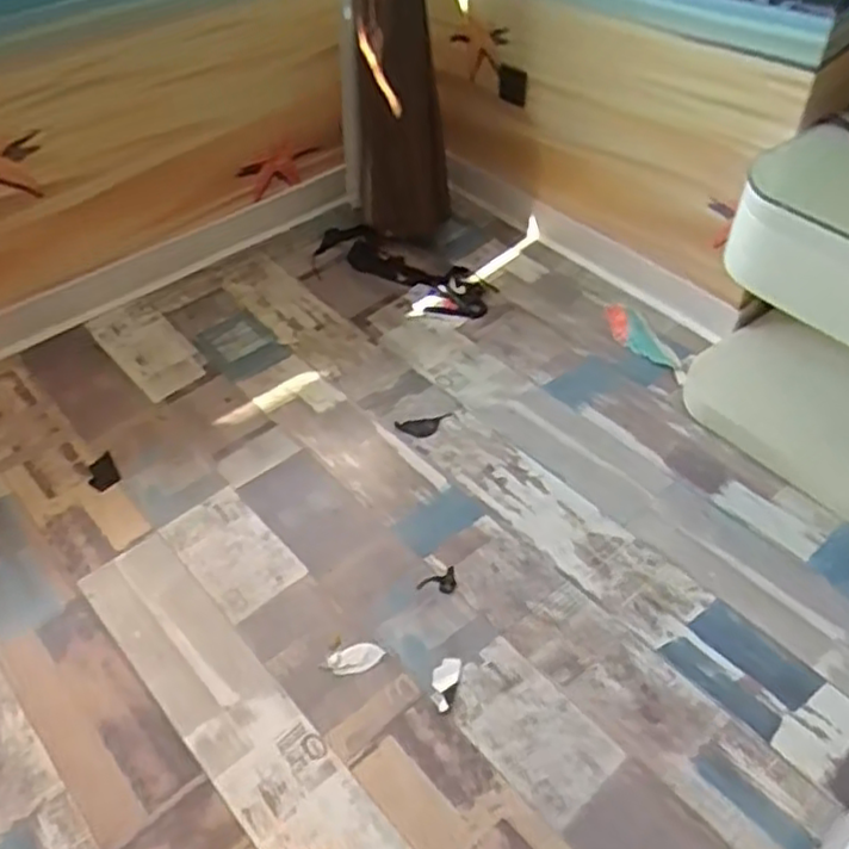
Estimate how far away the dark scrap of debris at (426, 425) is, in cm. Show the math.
Edge pixels: (394, 424), (451, 415)
Physical span ≈ 12.4 cm
Apparent span = sqrt((451 - 394)^2 + (424 - 415)^2) = 58 px
Focal length ≈ 810 px
Depth = focal length * physical span / apparent span = 810 * 12.4 / 58 = 173.2 cm
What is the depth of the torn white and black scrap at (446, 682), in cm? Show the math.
Edge pixels: (449, 657), (440, 713)
Physical span ≈ 9.2 cm
Apparent span = sqrt((449 - 440)^2 + (713 - 657)^2) = 57 px
Depth = focal length * physical span / apparent span = 810 * 9.2 / 57 = 130.7 cm
